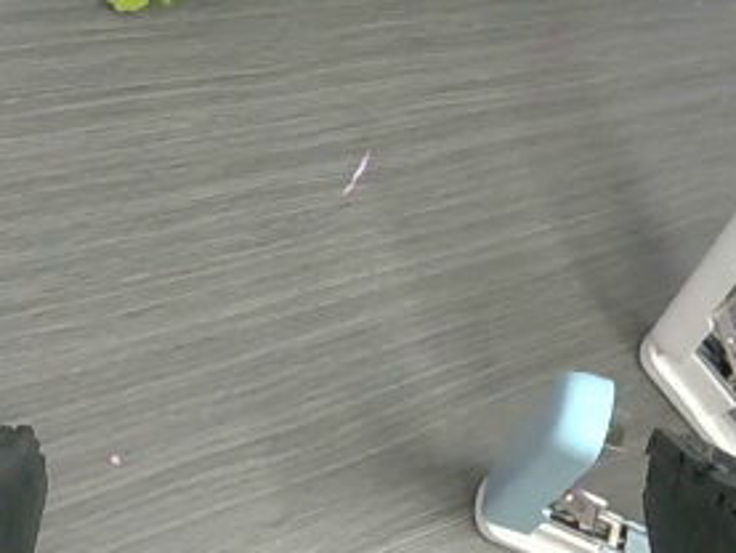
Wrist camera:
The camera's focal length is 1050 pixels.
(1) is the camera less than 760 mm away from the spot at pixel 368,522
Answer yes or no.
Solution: Yes.
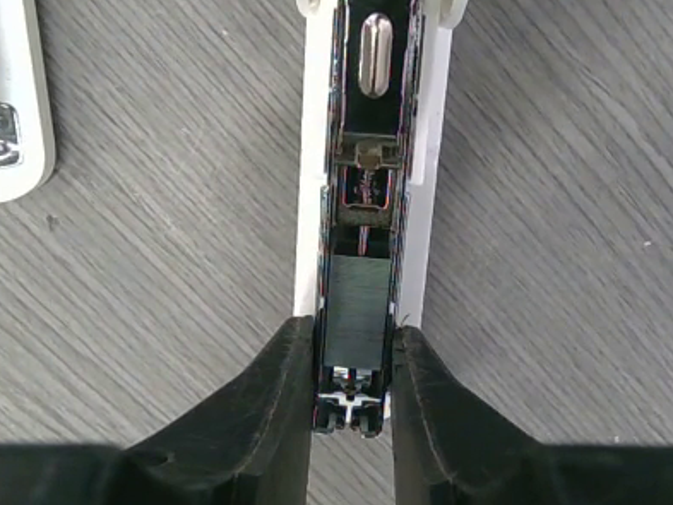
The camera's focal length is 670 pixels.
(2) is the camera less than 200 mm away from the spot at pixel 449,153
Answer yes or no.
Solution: Yes.
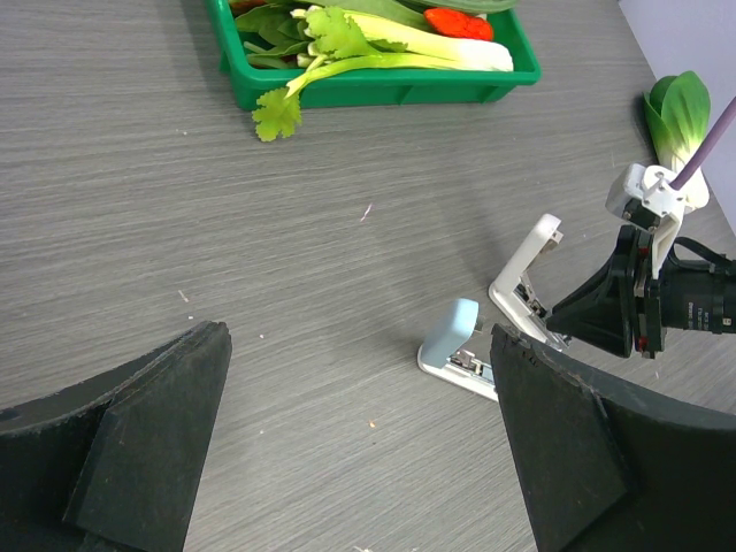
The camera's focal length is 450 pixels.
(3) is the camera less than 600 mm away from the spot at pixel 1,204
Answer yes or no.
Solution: Yes.
